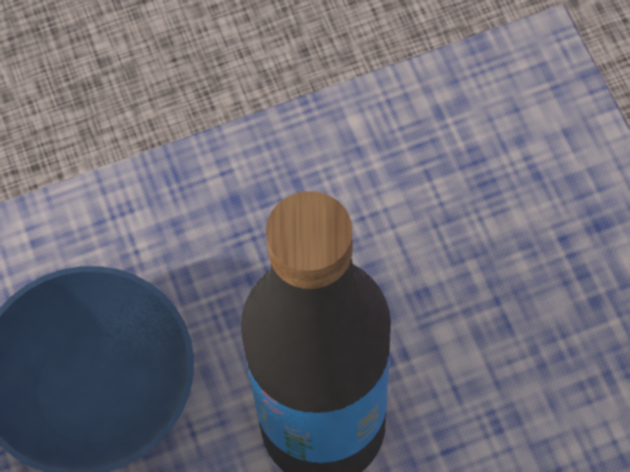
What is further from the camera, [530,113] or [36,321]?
[530,113]

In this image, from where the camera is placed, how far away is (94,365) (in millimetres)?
766

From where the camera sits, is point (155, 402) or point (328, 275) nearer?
point (328, 275)

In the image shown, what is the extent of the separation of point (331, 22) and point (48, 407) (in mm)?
1120

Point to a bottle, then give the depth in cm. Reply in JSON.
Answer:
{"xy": [317, 342], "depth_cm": 59.4}

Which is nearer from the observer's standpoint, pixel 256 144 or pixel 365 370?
pixel 365 370

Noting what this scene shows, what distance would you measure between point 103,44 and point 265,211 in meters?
1.057

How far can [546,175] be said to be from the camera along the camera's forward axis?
2.642 feet

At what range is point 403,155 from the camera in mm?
812

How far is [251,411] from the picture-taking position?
2.491 feet

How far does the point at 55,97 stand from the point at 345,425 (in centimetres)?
119.2

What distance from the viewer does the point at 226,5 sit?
1.832m

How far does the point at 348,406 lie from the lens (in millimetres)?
640

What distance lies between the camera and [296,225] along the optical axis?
1.788ft

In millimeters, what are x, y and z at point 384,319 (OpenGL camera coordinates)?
(27, -33, -621)

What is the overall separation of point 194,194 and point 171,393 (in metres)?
0.113

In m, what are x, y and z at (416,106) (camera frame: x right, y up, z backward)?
(0.053, 0.068, -0.823)

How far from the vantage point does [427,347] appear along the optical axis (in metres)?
0.770
